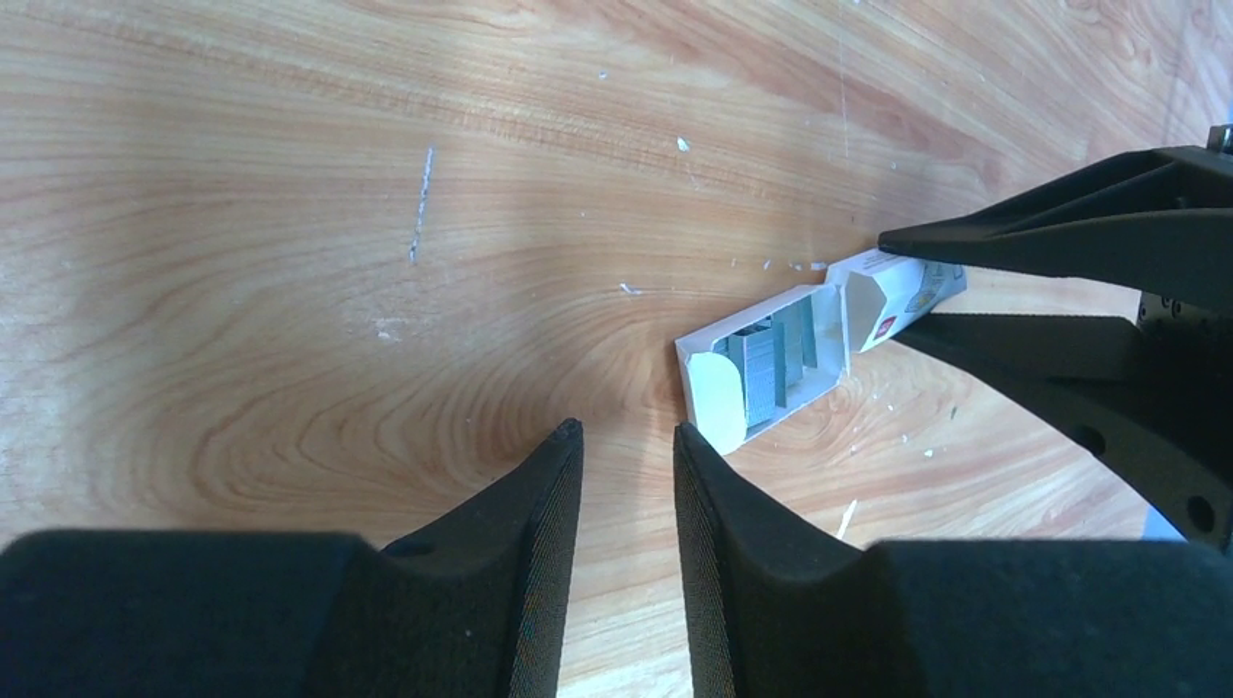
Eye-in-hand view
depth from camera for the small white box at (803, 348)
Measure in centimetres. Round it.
19 centimetres.
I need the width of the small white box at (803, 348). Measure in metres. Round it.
0.03 metres.
